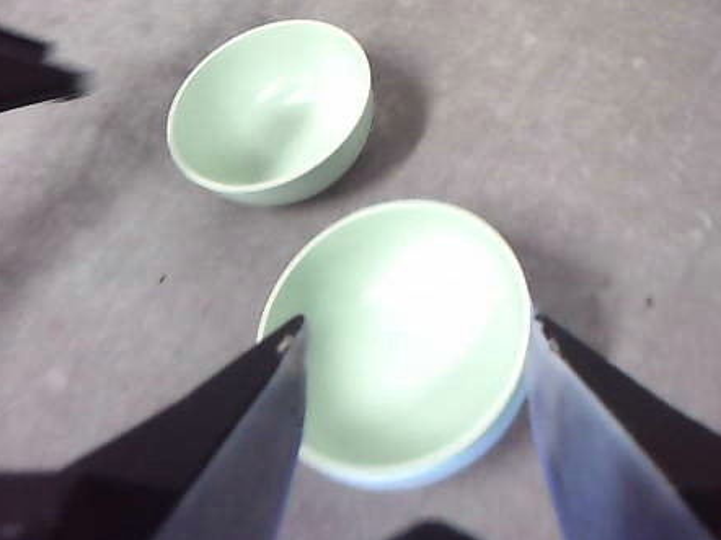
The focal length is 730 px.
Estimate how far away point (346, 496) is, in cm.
38.0
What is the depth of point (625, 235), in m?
0.413
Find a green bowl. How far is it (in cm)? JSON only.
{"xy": [271, 113], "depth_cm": 51.6}
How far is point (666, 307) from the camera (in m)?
0.386
